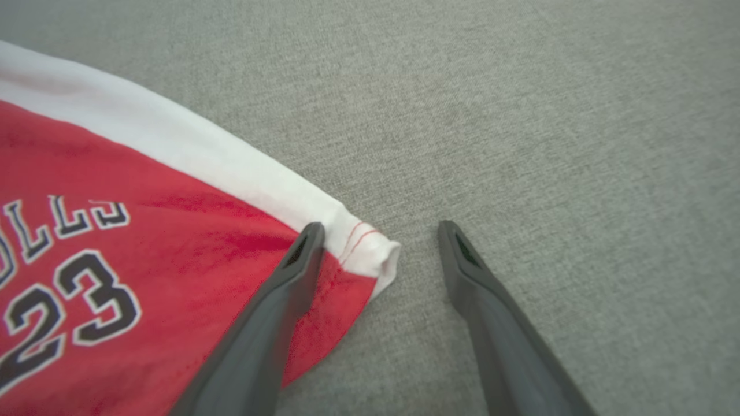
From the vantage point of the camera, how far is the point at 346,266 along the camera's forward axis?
0.309ft

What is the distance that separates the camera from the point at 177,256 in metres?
0.091

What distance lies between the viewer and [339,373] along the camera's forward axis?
83 mm

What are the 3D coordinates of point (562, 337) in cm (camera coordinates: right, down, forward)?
(5.7, 3.9, 8.4)

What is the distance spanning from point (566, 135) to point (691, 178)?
46mm

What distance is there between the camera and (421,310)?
0.290ft

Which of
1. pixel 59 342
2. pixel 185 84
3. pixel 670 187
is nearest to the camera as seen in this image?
pixel 59 342

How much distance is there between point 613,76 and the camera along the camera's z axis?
4.82 inches

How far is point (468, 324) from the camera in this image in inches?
3.15

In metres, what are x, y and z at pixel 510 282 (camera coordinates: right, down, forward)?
(0.045, 0.024, 0.090)

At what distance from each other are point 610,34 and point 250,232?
0.189 meters

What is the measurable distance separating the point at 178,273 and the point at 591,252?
0.133 metres

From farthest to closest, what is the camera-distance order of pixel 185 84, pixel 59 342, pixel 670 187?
pixel 185 84 > pixel 670 187 > pixel 59 342

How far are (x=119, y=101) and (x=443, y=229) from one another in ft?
0.480

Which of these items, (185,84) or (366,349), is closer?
(366,349)

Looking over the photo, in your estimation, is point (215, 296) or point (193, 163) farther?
point (193, 163)

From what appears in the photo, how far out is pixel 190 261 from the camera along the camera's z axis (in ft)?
0.300

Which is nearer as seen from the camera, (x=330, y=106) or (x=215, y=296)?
(x=215, y=296)

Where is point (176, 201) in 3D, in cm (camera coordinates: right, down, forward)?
(-7.0, -0.2, 10.3)

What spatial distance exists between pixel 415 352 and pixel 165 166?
114 millimetres

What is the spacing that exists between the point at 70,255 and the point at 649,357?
176 mm

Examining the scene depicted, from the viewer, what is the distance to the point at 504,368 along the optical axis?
0.061 m

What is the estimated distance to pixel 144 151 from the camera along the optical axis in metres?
0.114
